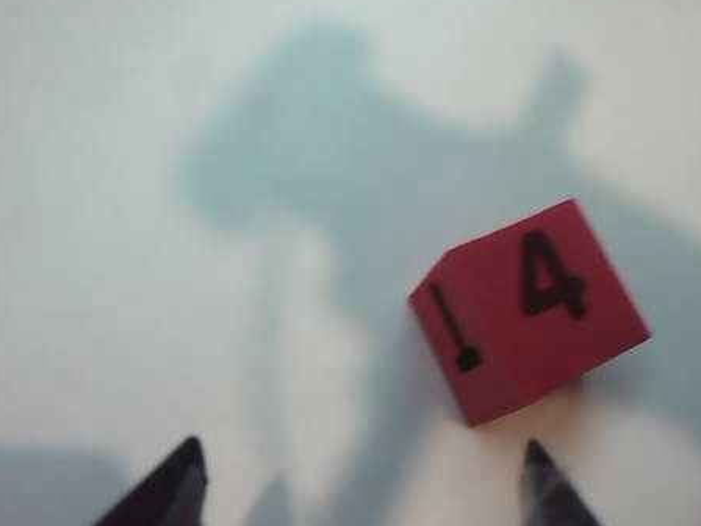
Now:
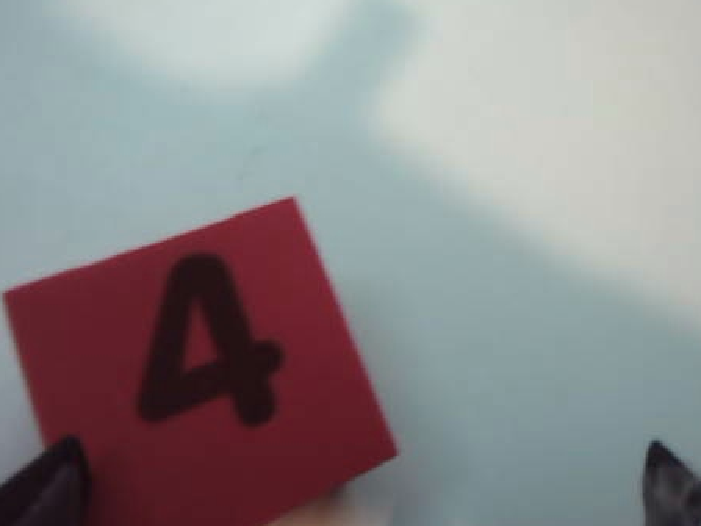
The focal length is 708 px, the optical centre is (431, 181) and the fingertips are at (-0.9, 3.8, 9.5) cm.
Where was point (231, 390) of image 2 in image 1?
[564, 301]
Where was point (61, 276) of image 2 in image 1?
[474, 241]
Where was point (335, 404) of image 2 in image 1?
[615, 310]
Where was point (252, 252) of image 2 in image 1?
[559, 230]
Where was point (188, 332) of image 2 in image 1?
[536, 271]
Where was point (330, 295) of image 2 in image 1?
[602, 252]
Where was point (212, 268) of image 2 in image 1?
[540, 238]
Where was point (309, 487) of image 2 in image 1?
[610, 352]
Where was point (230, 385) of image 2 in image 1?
[563, 299]
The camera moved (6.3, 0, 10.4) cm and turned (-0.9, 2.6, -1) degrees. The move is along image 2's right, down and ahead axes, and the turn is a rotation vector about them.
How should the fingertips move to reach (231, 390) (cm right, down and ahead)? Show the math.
Same point in image 1: (564, 301)
Lens distortion: small
Without the rotation = (564, 301) rotated by (0.9, -2.6, 1) degrees = (529, 291)
Parallax in x = 529 - 231 = 298 px
Pixels from centre = 529 - 431 = 98 px
Depth = (focal length * move right - pixels from centre * move ahead) / parallax = (708 * 6.3 - 98 * 10.4) / 298 = (4460.4 - 1019.2) / 298 = 3441.2 / 298 = 11.5 cm
Right of the camera = (x - centre x) * depth / focal length = (231 - 431) * 11.5 / 708 = -3.2 cm
Down from the camera = (y - centre y) * depth / focal length = (390 - 181) * 11.5 / 708 = 3.4 cm
From the fingertips = (right, down, depth) - fingertips = (-3.2, 3.4, 11.5) - (-0.9, 3.8, 9.5) = (-2.3, -0.4, 2.0) cm
Would the fingertips close on that exact spot? no
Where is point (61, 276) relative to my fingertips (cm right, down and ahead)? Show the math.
Same point in image 1: (474, 241)
Lens distortion: small
Without the rotation = (474, 241) rotated by (0.9, -2.6, 1) degrees = (441, 230)
Parallax in x = 441 - 61 = 380 px
Pixels from centre = 441 - 431 = 10 px
Depth = (focal length * move right - pixels from centre * move ahead) / parallax = (708 * 6.3 - 10 * 10.4) / 380 = (4460.4 - 104) / 380 = 4356.4 / 380 = 11.5 cm
Right of the camera = (x - centre x) * depth / focal length = (61 - 431) * 11.5 / 708 = -6.0 cm
Down from the camera = (y - centre y) * depth / focal length = (276 - 181) * 11.5 / 708 = 1.5 cm
From the fingertips = (right, down, depth) - fingertips = (-6.0, 1.5, 11.5) - (-0.9, 3.8, 9.5) = (-5.1, -2.3, 2.0) cm
Would the fingertips close on that exact spot? no
